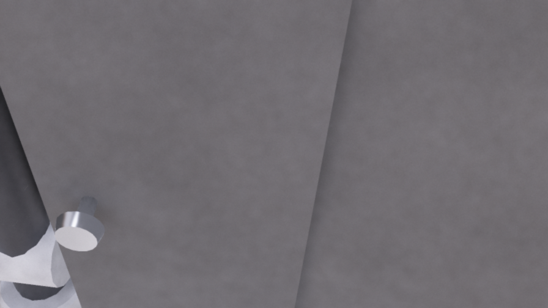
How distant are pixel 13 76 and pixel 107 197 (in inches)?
3.67

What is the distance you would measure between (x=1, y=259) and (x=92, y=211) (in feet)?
0.879

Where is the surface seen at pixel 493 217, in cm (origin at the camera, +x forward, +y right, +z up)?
(30.2, 12.1, -3.5)

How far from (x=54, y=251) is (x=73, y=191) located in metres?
0.238

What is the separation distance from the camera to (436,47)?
241 mm

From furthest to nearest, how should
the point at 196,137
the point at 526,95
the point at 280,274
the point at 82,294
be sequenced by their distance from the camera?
the point at 82,294, the point at 280,274, the point at 196,137, the point at 526,95

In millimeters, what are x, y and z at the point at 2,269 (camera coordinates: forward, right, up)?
(533, -266, -113)

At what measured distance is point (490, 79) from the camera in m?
0.244

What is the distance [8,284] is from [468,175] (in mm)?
518

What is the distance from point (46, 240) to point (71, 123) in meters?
0.290

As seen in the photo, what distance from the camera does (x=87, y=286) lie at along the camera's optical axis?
1.314ft

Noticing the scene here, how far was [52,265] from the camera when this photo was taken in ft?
1.744

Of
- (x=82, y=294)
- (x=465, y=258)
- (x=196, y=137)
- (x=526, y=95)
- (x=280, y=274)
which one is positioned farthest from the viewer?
(x=82, y=294)

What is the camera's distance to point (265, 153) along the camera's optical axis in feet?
0.969

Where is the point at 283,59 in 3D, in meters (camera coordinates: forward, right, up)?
(0.251, 0.004, 0.044)

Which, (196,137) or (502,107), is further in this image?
(196,137)

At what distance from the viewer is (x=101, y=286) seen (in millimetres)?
400

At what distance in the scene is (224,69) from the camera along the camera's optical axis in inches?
10.09

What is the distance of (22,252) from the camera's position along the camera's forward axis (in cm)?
52.4

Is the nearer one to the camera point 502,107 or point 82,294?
point 502,107

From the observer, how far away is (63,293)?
23.40 inches

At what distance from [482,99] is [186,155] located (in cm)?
15.4

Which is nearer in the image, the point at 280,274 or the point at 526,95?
the point at 526,95
